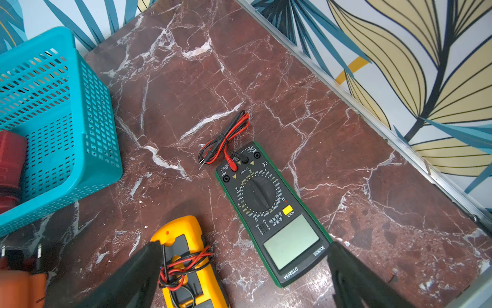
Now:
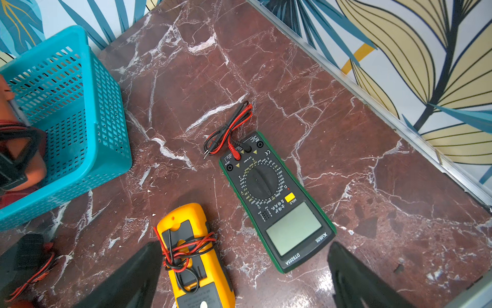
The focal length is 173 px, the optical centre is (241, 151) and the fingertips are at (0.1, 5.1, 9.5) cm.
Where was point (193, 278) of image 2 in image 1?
[189, 295]
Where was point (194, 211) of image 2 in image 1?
[190, 225]
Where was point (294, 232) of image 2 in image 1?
[292, 245]
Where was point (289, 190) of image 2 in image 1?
[287, 203]
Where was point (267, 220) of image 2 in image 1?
[265, 233]
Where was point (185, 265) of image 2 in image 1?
[180, 282]
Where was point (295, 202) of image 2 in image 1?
[293, 214]
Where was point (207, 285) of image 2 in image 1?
[204, 303]
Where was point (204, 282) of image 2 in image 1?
[200, 300]
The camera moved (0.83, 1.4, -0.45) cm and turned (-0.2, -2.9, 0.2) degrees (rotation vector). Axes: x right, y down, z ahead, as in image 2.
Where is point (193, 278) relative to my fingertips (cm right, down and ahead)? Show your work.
In image 1: (189, 295)
Lens distortion: small
Without the rotation = (189, 295) rotated by (0.2, 2.9, -0.2) degrees = (199, 292)
Shift in y = 292 - 278 = 14 px
Pixels from centre = 292 - 151 = 141 px
Depth = (focal length * move down - pixels from centre * move ahead) / shift = (173 * 1.4 - 141 * (-0.45)) / 14 = (242.2 - (-63.45)) / 14 = 305.65 / 14 = 21.8 cm
Right of the camera ≈ -6.1 cm
Down from the camera ≈ 14.8 cm
From the fingertips = (right, down, depth) - fingertips = (-6.1, 14.8, 21.8) - (0.1, 5.1, 9.5) = (-6.2, 9.7, 12.3) cm
Between the fingers? no
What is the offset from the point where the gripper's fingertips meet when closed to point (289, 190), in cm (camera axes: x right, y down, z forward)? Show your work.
In image 1: (287, 203)
Lens distortion: small, but non-square pixels can throw off triangulation
Estimated depth ≈ 23.4 cm
Right of the camera ≈ 6.5 cm
Down from the camera ≈ 4.9 cm
From the fingertips = (right, down, depth) - fingertips = (6.5, 4.9, 23.4) - (0.1, 5.1, 9.5) = (6.4, -0.2, 13.9) cm
Between the fingers? no
